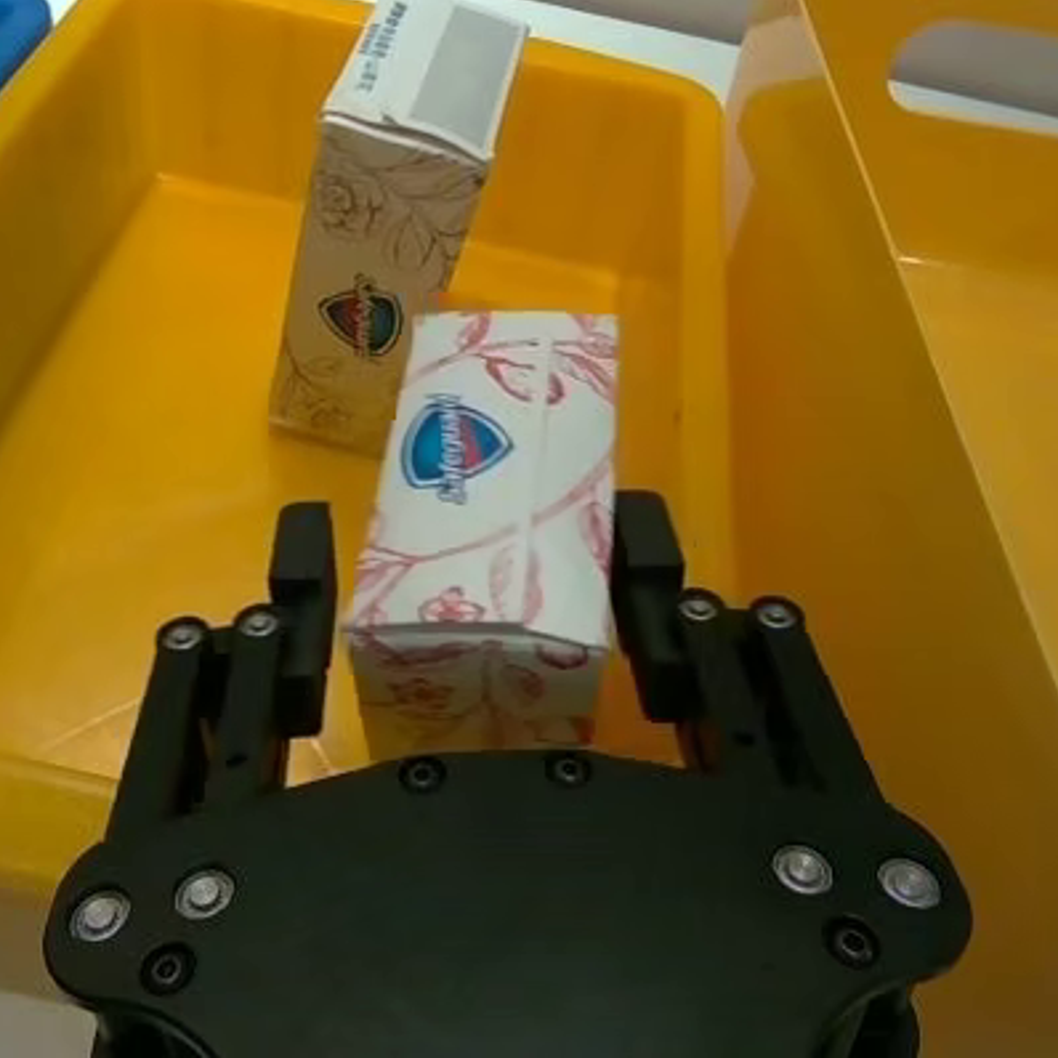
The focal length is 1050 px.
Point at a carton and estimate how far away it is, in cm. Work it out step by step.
Location: (487, 517)
Edges: (370, 531), (610, 538)
Span in the image = √((610 − 370)² + (538 − 531)²) = 240 px
Real span ≈ 3.4 cm
Depth = focal length × real span / span in the image = 1050 × 3.4 / 240 = 14.9 cm
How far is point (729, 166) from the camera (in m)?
0.271
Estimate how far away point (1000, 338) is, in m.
0.351
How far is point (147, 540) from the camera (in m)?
0.253
